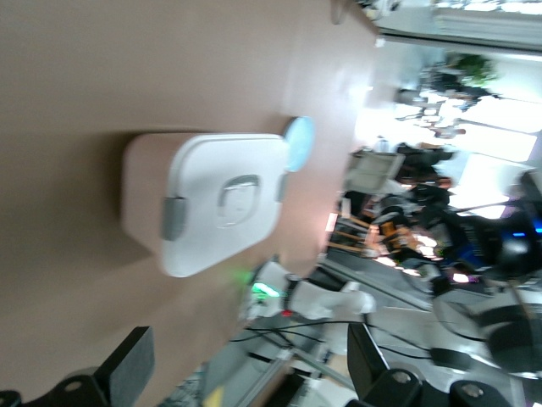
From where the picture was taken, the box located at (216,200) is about 54.1 cm away.
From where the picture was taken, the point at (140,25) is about 50.3 cm away.
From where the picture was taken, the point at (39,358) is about 53.5 cm away.
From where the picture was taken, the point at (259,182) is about 64.2 cm away.
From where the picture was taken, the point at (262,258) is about 113.6 cm away.
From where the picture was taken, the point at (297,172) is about 115.9 cm away.
